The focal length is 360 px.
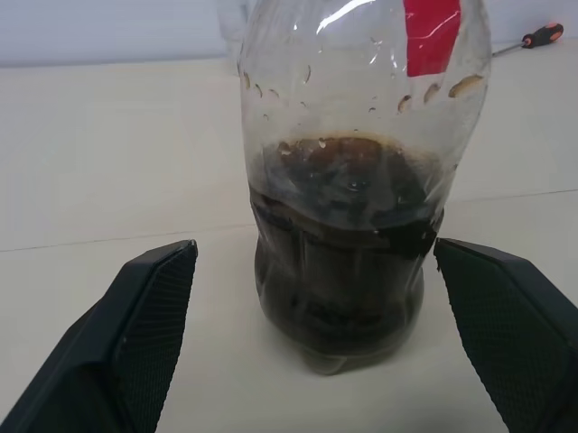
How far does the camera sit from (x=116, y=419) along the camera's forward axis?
0.198ft

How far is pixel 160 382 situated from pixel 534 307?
74 millimetres

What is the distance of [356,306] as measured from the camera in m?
0.111

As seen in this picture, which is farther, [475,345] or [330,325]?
[330,325]

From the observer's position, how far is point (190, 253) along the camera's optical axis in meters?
0.096

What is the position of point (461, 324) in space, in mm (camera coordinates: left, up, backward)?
(-43, -27, -88)

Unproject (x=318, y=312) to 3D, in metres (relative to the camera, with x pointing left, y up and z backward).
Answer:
(-0.009, -0.030, -0.115)

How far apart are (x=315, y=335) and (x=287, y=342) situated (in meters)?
0.024

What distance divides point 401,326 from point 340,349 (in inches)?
0.91

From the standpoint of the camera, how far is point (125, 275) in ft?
0.239

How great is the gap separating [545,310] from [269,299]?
0.083 m

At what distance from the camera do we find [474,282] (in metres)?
0.083

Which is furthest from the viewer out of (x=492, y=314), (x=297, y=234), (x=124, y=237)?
(x=124, y=237)

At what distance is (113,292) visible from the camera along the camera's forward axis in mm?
68

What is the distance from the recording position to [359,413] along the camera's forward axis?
0.109m

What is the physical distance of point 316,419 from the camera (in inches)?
4.31

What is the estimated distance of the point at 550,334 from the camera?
0.061 meters

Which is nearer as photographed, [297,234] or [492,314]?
[492,314]

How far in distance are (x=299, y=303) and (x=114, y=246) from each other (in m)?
0.118

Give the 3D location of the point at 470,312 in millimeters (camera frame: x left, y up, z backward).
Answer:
(-43, -23, -84)

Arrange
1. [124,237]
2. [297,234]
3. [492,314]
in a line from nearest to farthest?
[492,314]
[297,234]
[124,237]

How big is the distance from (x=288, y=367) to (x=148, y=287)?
76mm

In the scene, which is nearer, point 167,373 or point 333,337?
point 167,373
